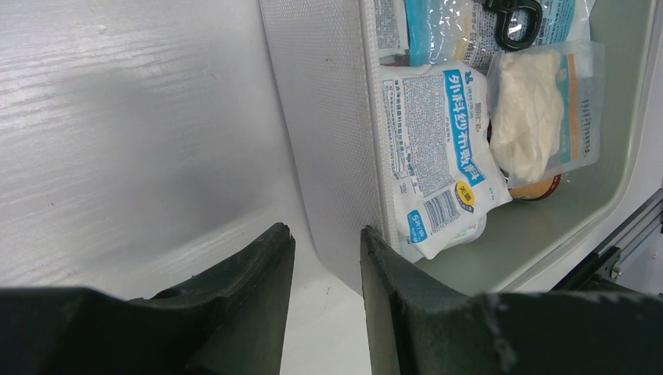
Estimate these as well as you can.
**Question:** Between the point at x=275, y=282 and the point at x=384, y=71, what's closest to the camera?
**Answer:** point at x=275, y=282

**Question:** Camera-to-point at x=266, y=251 range? In cm, please.
**Answer:** 10.6

**Question:** Compute the depth of the point at x=1, y=259 in camera coordinates. In cm, please.
**Answer:** 13.9

